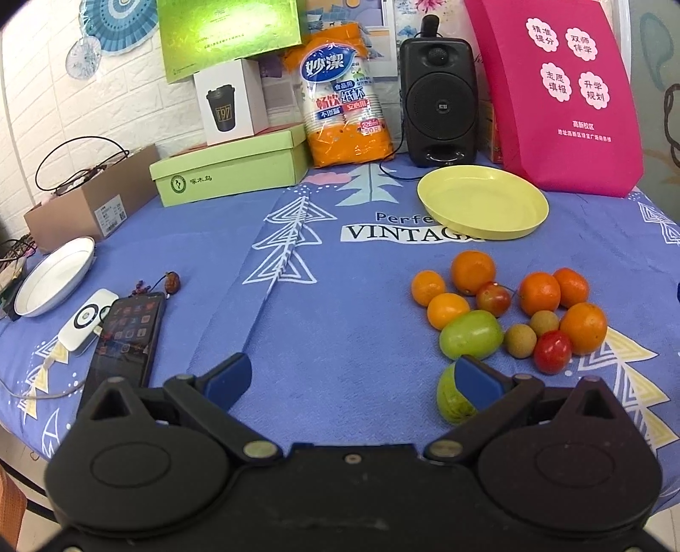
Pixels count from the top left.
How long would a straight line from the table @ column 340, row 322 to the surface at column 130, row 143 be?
About 73.9 cm.
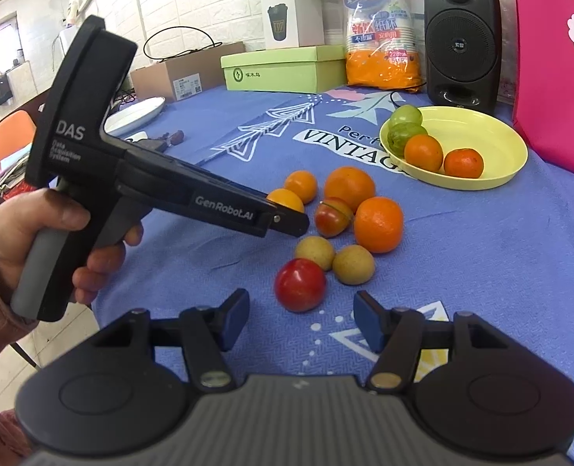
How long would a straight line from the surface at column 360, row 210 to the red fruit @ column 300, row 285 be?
About 7.3 cm.
